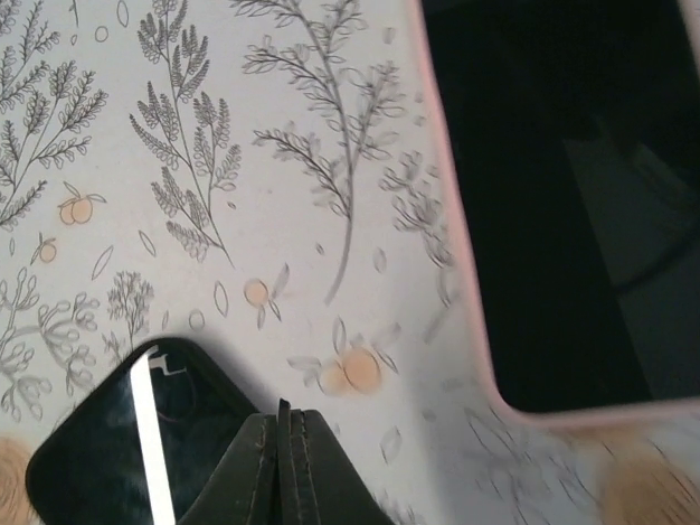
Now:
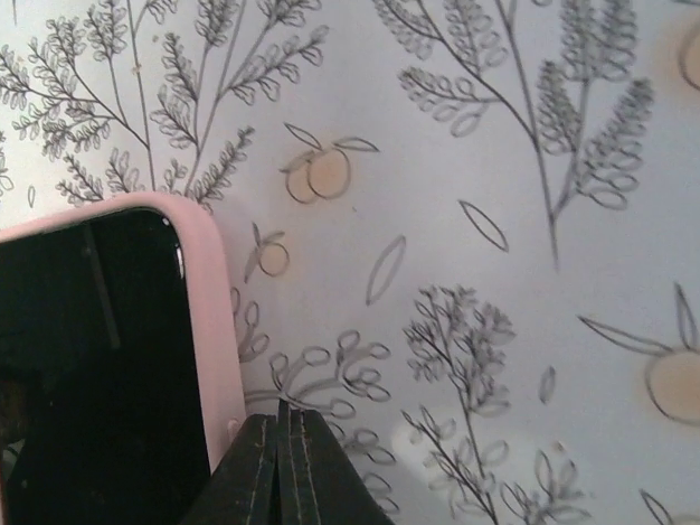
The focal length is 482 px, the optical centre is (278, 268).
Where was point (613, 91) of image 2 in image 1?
out of view
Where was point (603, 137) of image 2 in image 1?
out of view
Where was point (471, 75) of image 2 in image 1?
out of view
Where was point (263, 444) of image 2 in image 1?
on the gripper
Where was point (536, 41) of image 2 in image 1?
out of view
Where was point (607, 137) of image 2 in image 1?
out of view
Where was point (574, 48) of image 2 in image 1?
out of view
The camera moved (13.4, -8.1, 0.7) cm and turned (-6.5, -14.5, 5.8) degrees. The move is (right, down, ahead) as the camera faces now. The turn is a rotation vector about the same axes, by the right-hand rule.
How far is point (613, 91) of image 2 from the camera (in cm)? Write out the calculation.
Same point in image 1: out of view, so can't triangulate
Depth ≈ 7.2 cm
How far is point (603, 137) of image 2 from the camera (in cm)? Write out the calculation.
Same point in image 1: out of view, so can't triangulate
Depth ≈ 7.3 cm
